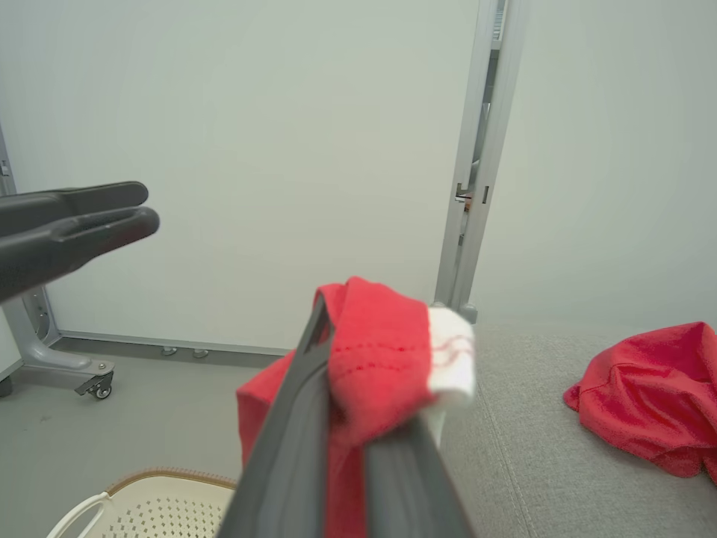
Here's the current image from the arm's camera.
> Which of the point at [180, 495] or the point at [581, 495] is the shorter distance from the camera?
point at [581, 495]
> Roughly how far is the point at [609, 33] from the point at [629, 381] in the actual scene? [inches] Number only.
24.2
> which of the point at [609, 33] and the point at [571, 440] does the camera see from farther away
point at [609, 33]
